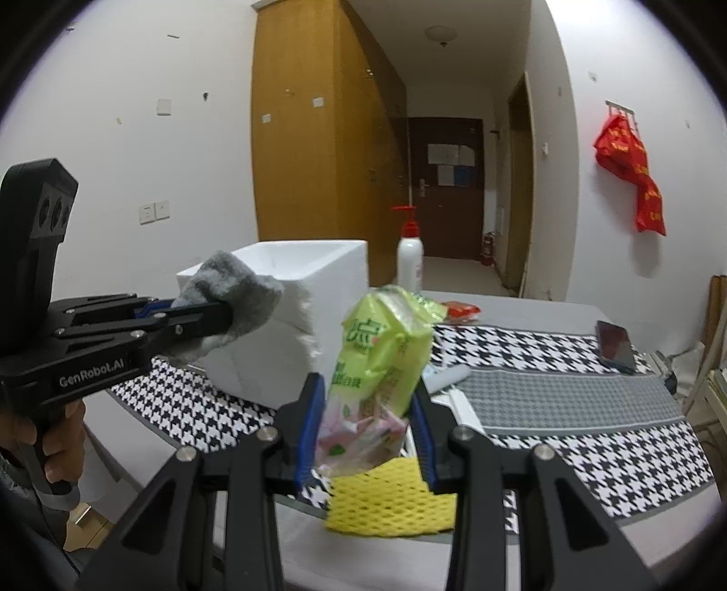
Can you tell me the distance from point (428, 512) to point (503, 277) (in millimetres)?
3066

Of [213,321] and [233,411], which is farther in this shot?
[233,411]

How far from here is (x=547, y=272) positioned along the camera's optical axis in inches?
57.79

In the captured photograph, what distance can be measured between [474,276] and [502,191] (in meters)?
1.109

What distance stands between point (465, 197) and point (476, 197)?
0.156m

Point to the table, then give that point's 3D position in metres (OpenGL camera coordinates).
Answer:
(568, 437), at (0.224, -0.140, -0.220)

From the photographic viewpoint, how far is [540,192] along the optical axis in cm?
154.0

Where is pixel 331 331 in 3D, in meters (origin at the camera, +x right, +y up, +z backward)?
(-0.033, -0.022, -0.277)

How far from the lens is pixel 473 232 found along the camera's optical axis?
11.878 feet

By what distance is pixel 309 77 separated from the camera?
1181 millimetres

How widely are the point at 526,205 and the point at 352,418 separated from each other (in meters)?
2.929

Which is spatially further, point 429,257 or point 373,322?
point 429,257

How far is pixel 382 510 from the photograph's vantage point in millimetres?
174

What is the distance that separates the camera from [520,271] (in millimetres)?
2570

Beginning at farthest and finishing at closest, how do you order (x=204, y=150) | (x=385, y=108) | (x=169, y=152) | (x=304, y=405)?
1. (x=385, y=108)
2. (x=204, y=150)
3. (x=169, y=152)
4. (x=304, y=405)

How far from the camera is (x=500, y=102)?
2335 mm

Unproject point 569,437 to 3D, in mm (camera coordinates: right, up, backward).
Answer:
(224, -140, -219)

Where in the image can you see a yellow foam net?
(391, 496)

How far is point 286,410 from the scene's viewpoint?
3.63 inches

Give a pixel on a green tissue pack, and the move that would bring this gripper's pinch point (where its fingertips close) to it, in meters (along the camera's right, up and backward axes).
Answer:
(386, 346), offset (0.007, 0.024, 0.034)
